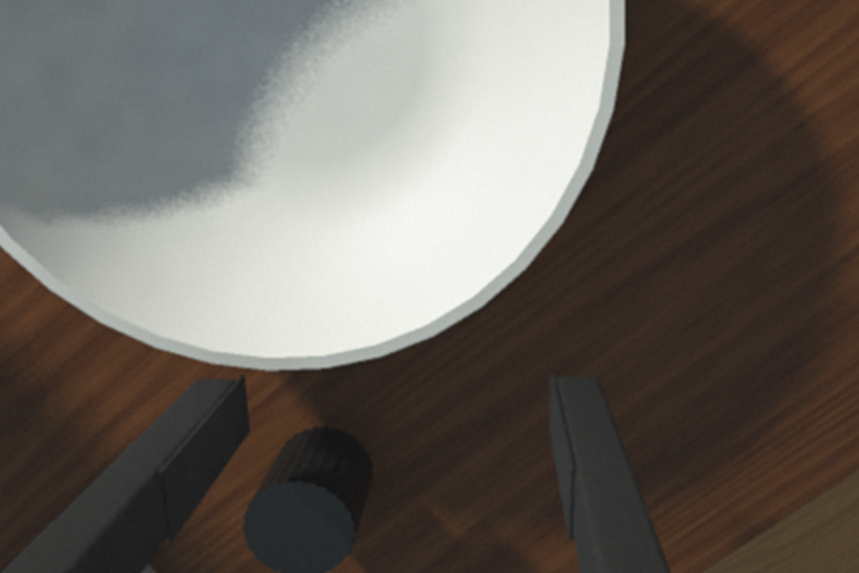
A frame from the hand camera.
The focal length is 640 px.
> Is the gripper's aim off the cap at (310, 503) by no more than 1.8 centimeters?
No
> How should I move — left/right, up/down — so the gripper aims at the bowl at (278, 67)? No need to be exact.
Left: 3 centimeters / up: 8 centimeters
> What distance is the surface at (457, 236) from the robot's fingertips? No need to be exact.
4 centimeters
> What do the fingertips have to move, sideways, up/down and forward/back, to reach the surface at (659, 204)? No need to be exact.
Right: 7 centimeters / up: 4 centimeters / forward: 3 centimeters
